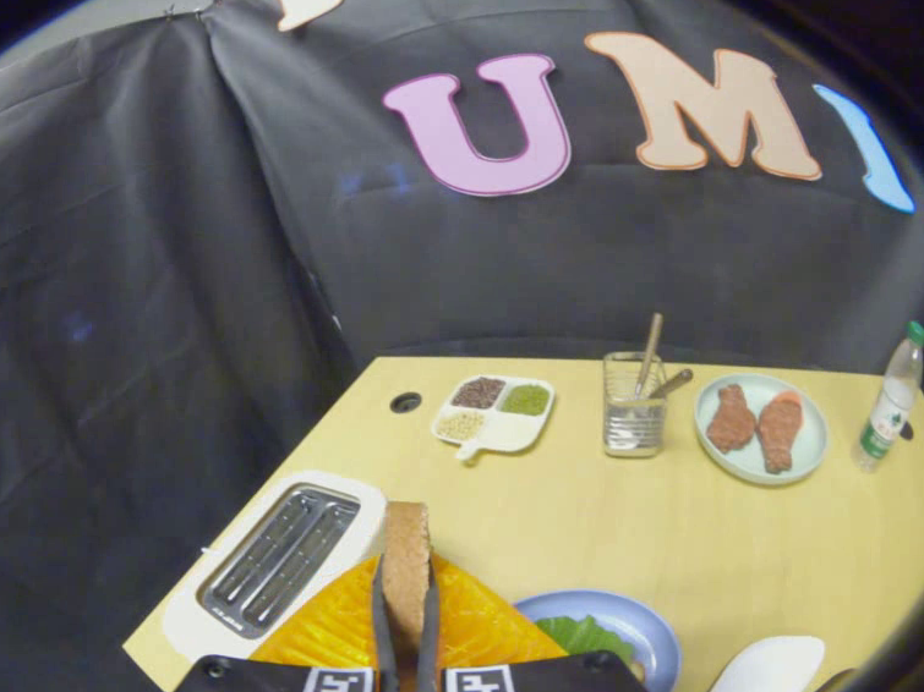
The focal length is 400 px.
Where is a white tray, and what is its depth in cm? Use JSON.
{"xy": [506, 434], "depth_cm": 51.5}
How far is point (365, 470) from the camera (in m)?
0.550
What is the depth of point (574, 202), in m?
0.526
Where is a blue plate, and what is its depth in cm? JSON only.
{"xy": [625, 618], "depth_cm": 26.2}
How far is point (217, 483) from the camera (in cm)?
72.6
